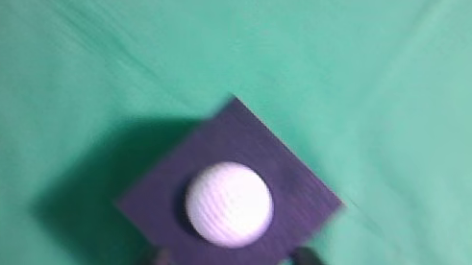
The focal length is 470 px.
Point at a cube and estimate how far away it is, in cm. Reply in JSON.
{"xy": [298, 201], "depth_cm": 23.8}
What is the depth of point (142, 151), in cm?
32.9
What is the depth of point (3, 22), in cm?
34.1
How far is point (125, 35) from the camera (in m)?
0.34
